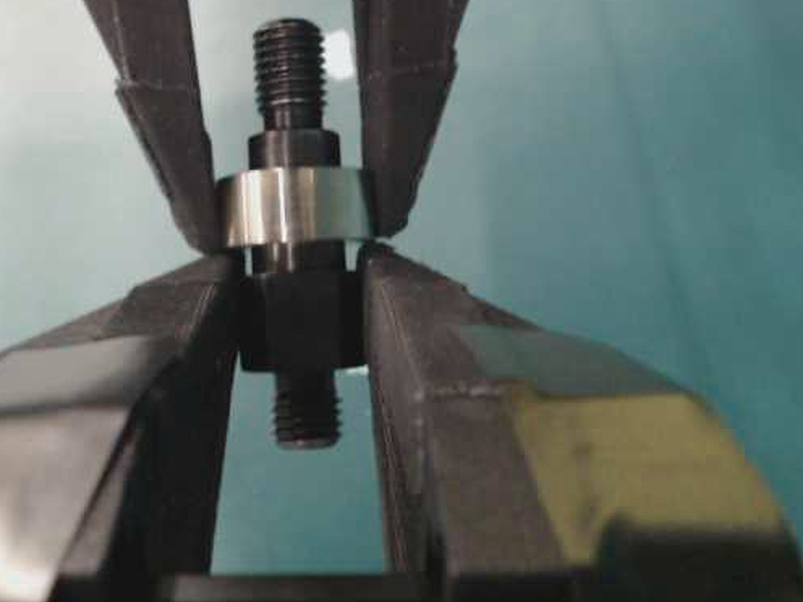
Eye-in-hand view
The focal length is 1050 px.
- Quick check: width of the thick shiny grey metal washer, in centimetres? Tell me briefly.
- Somewhere near 1.1 cm.
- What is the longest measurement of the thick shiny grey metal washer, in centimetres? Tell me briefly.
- I'd put the thick shiny grey metal washer at 2.2 cm.
